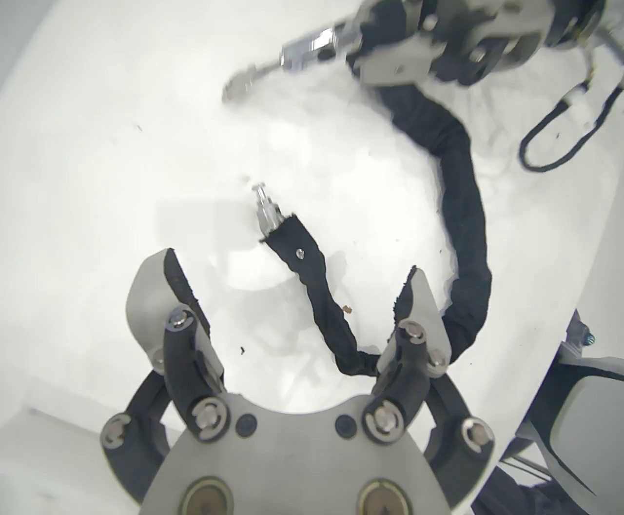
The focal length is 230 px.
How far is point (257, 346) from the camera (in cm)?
18.9
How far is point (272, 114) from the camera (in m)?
0.175
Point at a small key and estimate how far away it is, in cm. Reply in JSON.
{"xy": [239, 84], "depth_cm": 16.8}
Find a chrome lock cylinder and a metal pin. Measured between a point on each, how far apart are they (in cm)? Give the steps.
Chrome lock cylinder: pixel (307, 46), depth ≈ 14.0 cm
Metal pin: pixel (262, 207), depth ≈ 17.9 cm
Offset across the image ≈ 10.0 cm
Depth offset = 17.9 - 14.0 = 3.9 cm
Total distance = √(offset across the image² + depth offset²) = √(10.0² + 3.9²) = 10.7 cm
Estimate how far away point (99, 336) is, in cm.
16.4
